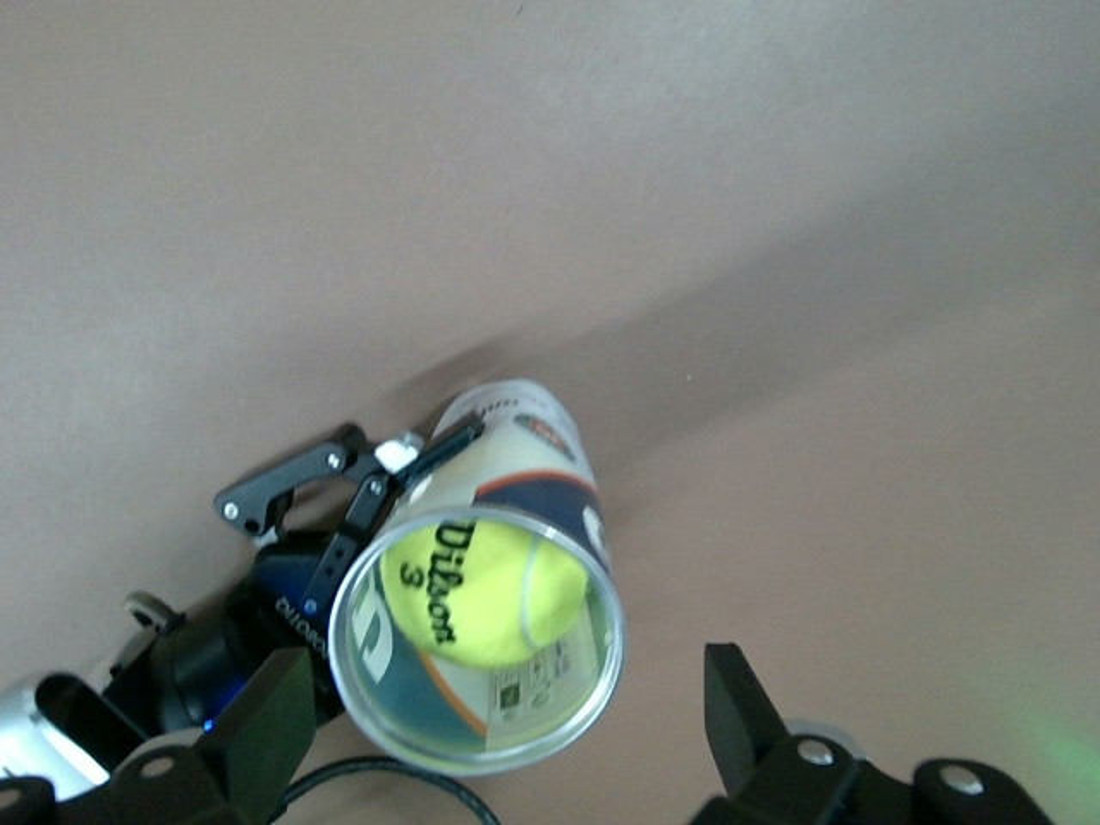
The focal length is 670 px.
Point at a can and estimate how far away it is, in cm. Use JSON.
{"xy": [456, 721], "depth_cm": 21.3}
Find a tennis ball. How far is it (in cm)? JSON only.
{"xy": [483, 592], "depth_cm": 19.9}
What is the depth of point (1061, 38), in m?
0.329
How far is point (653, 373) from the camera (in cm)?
36.6
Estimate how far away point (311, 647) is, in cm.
24.6
